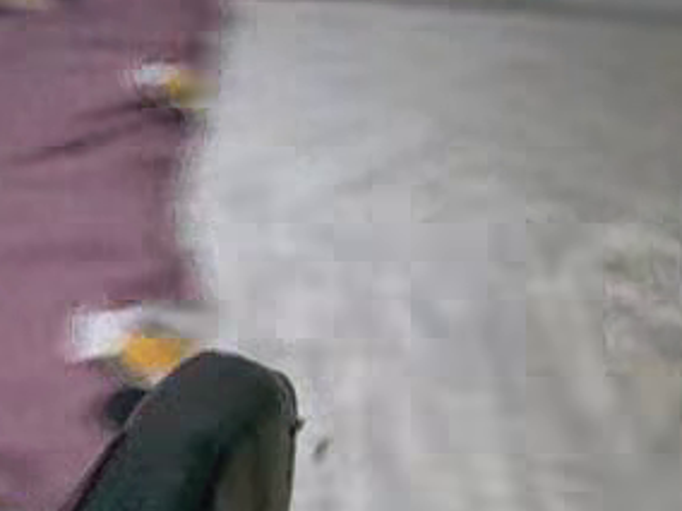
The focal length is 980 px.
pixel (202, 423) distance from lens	3.1 inches.
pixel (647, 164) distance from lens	37.6 inches.
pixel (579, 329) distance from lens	26.0 inches.
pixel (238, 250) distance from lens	29.2 inches.
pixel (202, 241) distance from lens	29.5 inches.
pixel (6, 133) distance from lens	33.5 inches.
